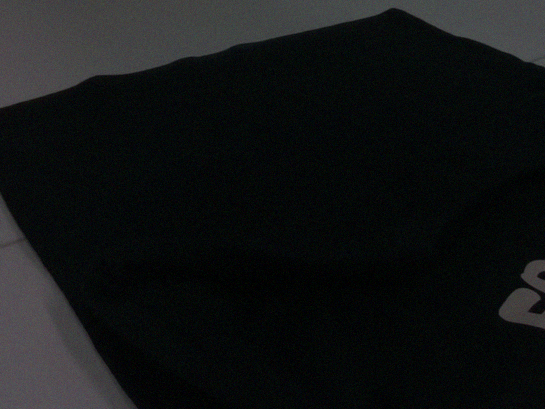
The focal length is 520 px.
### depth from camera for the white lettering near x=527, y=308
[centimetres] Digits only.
29.0

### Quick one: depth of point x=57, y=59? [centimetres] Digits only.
54.0

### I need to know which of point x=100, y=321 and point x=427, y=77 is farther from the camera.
point x=427, y=77

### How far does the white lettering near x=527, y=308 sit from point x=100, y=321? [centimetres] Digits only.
23.2

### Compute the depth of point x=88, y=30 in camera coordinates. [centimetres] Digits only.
61.0

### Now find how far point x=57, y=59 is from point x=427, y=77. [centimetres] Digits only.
37.9

